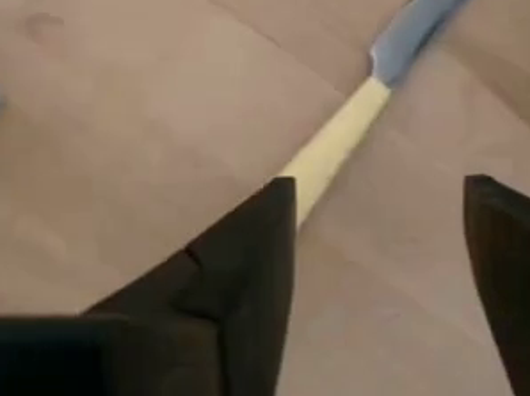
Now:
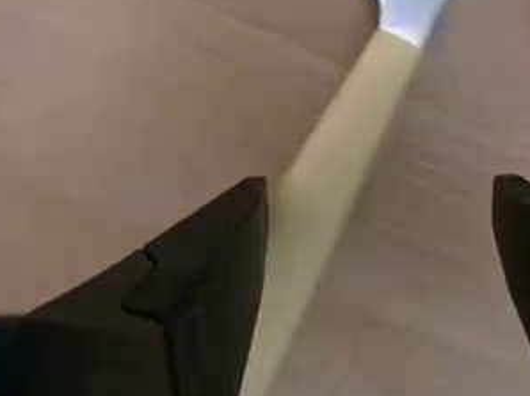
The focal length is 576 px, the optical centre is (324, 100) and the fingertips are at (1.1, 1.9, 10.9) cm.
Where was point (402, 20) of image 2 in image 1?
[383, 75]
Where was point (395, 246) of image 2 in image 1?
[363, 210]
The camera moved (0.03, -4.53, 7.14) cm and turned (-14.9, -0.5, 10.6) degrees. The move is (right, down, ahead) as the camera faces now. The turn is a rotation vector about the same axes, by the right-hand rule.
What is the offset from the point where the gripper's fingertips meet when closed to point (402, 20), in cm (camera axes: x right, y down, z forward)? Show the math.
Same point in image 1: (383, 75)
Lens distortion: small
Corrected for the turn = (383, 75) rotated by (14.9, 0.5, -10.6) degrees = (371, -91)
Disparity in y = -91 − 20 = -111 px
Pixels from centre = -91 − 100 = -191 px
Depth = (focal length × move down − pixels from centre × move ahead) ÷ disparity = (576 × (-4.53) − (-191) × 7.14) ÷ (-111) = (-2609.28 − (-1363.74)) ÷ (-111) = -1245.54 ÷ (-111) = 11.2 cm
Right of the camera = (x − centre x) × depth ÷ focal length = (402 − 324) × 11.2 ÷ 576 = 1.5 cm
Down from the camera = (y − centre y) × depth ÷ focal length = (20 − 100) × 11.2 ÷ 576 = -1.6 cm
Offset = (right, down, depth) − fingertips = (1.5, -1.6, 11.2) − (1.1, 1.9, 10.9) = (0.4, -3.5, 0.3) cm
Is that point where the fingertips would close? no
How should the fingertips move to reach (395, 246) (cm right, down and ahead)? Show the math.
Same point in image 1: (363, 210)
Lens distortion: small
Corrected for the turn = (363, 210) rotated by (14.9, 0.5, -10.6) degrees = (373, 50)
Disparity in y = 50 − 246 = -196 px
Pixels from centre = 50 − 100 = -50 px
Depth = (focal length × move down − pixels from centre × move ahead) ÷ disparity = (576 × (-4.53) − (-50) × 7.14) ÷ (-196) = (-2609.28 − (-357)) ÷ (-196) = -2252.28 ÷ (-196) = 11.5 cm
Right of the camera = (x − centre x) × depth ÷ focal length = (395 − 324) × 11.5 ÷ 576 = 1.4 cm
Down from the camera = (y − centre y) × depth ÷ focal length = (246 − 100) × 11.5 ÷ 576 = 2.9 cm
Offset = (right, down, depth) − fingertips = (1.4, 2.9, 11.5) − (1.1, 1.9, 10.9) = (0.3, 1.0, 0.6) cm
Is that point where the fingertips would close? maybe
